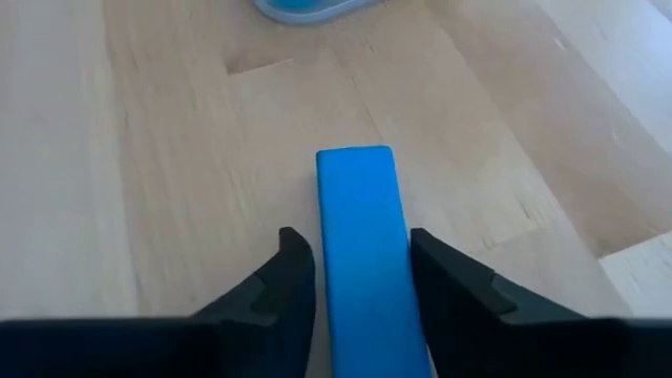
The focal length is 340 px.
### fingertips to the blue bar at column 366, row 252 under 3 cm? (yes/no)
Yes

